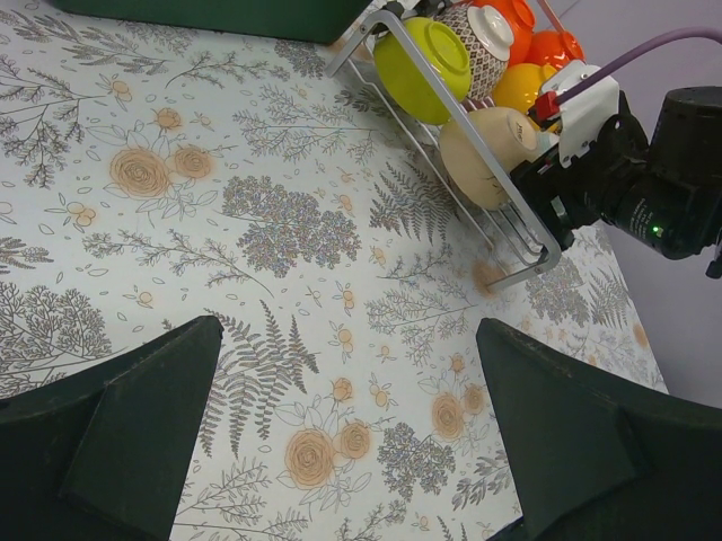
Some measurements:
Operator: right or left: gripper position relative to the green compartment tray at (x=319, y=21) in the photo?
A) right
B) left
Robot: A) right
Operator: Considering only straight-line distance, is the beige bowl at (x=504, y=129) more than 190mm from the gripper's fingertips?
A) Yes
B) No
Robot: A) Yes
Operator: Moving forward 900mm, would the gripper's fingertips go farther than the green compartment tray at (x=319, y=21)?
A) Yes
B) No
Robot: A) Yes
Operator: For moving the green compartment tray at (x=319, y=21) to the beige bowl at (x=504, y=129), state the direction in the image: up or down.
A) down
B) up
Robot: A) down
